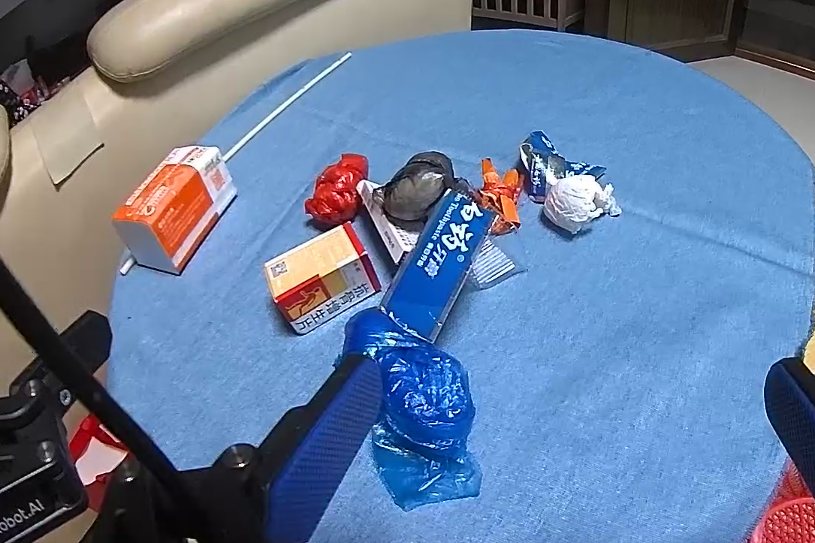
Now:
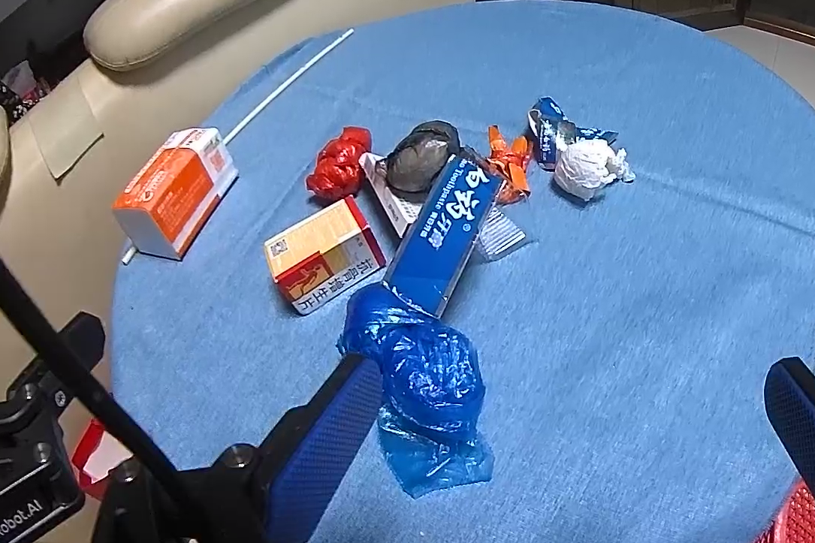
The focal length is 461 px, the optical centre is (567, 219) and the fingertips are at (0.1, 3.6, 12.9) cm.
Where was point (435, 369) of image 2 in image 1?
[428, 390]
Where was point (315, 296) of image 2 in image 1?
[313, 317]
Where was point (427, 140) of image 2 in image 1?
[423, 171]
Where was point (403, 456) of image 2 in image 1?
[396, 471]
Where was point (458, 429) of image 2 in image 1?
[449, 447]
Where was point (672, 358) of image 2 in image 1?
[652, 384]
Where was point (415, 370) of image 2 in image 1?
[409, 390]
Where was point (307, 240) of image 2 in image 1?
[306, 263]
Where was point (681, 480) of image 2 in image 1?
[658, 498]
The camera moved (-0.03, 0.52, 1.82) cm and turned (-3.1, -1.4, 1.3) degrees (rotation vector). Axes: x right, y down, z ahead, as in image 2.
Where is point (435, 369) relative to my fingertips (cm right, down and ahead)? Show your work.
Match in image 1: (428, 390)
Lens distortion: too large to triangulate
Depth: about 22.8 cm
Right of the camera: about -7.0 cm
Down from the camera: about 8.0 cm
From the fingertips = (right, down, depth) - fingertips = (-7.0, 8.0, 22.8) - (0.1, 3.6, 12.9) = (-7.1, 4.4, 9.9) cm
Between the fingers? no
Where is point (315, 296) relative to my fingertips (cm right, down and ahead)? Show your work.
Match in image 1: (313, 317)
Lens distortion: too large to triangulate
Depth: about 31.2 cm
Right of the camera: about -19.3 cm
Down from the camera: about 5.9 cm
From the fingertips = (right, down, depth) - fingertips = (-19.3, 5.9, 31.2) - (0.1, 3.6, 12.9) = (-19.4, 2.3, 18.3) cm
Between the fingers? no
